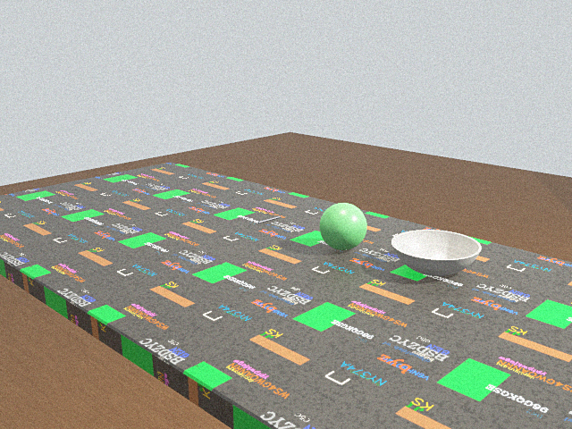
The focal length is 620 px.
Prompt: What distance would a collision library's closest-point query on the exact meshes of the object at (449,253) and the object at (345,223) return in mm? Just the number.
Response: 46

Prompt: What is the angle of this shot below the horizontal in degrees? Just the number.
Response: 17

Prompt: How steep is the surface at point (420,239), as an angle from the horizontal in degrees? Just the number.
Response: 59

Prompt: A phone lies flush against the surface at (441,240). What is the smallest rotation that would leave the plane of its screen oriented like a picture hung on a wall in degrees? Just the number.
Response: 31

